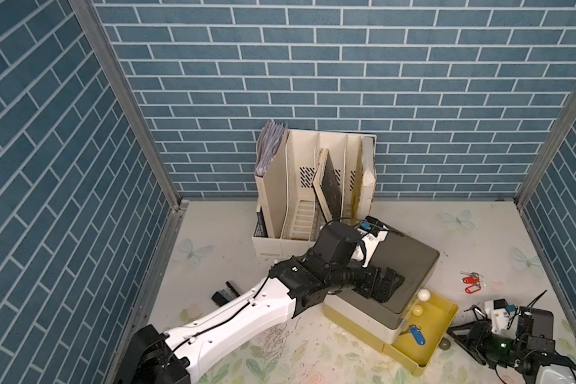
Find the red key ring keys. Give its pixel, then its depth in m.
(473, 278), 1.046 m
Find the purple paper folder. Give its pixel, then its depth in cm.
(271, 136), 96.5 cm
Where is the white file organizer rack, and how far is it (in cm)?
(313, 179), 99.3 cm
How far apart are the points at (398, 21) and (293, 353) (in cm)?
82.4
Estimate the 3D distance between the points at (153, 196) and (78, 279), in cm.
40.8
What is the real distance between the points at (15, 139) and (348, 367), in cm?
80.8
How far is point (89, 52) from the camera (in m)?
0.849
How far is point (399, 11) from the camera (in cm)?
82.2
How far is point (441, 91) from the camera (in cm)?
97.3
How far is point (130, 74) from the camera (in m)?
0.929
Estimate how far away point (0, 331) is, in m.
0.614
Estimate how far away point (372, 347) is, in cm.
90.9
